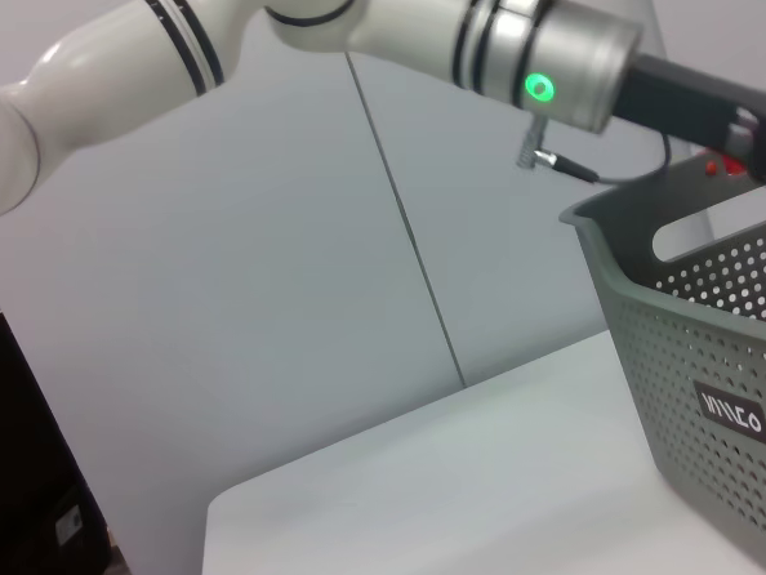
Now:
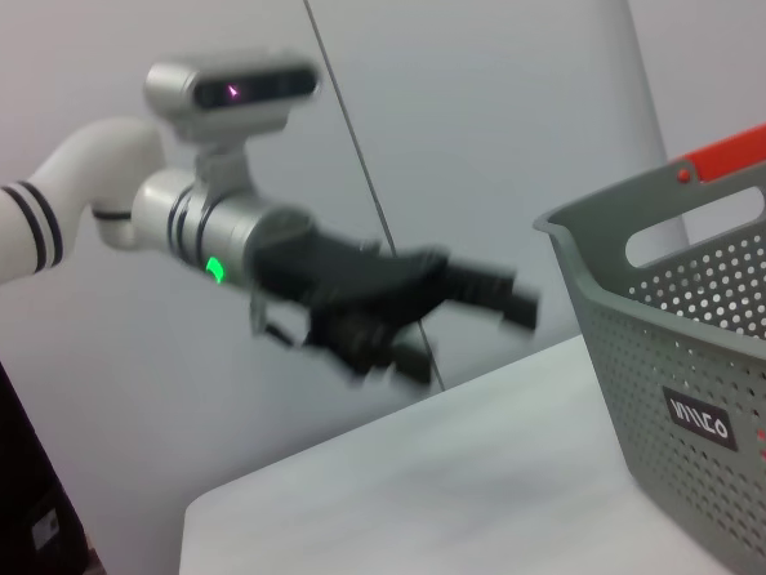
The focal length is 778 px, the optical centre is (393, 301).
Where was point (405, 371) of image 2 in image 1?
moved
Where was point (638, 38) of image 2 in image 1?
[662, 30]
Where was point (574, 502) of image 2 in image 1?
[601, 498]
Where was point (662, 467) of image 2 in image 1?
[692, 463]
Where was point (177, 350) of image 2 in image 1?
[199, 346]
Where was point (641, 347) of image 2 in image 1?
[671, 340]
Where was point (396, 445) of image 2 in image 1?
[418, 442]
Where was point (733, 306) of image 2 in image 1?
[761, 300]
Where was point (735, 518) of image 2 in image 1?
out of view
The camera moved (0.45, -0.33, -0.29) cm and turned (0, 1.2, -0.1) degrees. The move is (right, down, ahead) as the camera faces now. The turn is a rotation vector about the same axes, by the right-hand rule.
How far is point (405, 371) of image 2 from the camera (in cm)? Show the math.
Match in image 1: it moved, so can't triangulate
Depth ≈ 41.9 cm
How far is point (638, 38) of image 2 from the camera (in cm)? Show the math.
Match in image 1: (662, 30)
Lens distortion: small
Without the rotation = (662, 30) rotated by (0, -1.2, 0.1) degrees = (644, 32)
Shift in x = 644 - 638 = 6 px, too small to triangulate
Depth ≈ 76.4 cm
